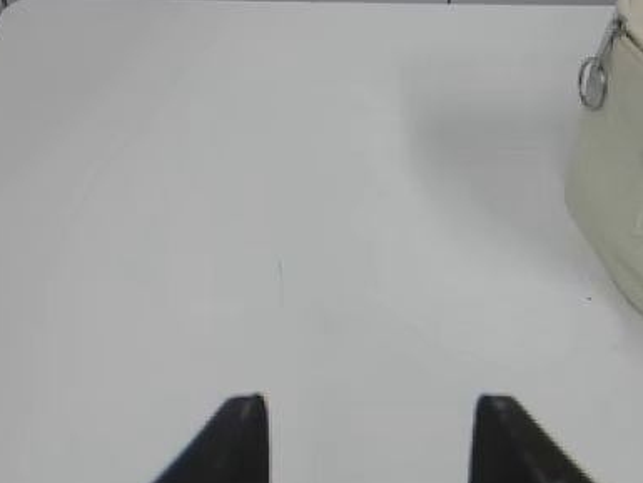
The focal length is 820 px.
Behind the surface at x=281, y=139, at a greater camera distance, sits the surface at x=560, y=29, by ten centimetres.
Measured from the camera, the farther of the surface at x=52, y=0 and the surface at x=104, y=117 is the surface at x=52, y=0.
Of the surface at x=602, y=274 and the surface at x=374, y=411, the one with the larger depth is the surface at x=602, y=274.
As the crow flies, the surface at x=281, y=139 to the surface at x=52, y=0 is thirty centimetres.
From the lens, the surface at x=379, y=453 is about forty-one centimetres away.
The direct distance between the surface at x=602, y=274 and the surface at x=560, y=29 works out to twenty-nine centimetres.
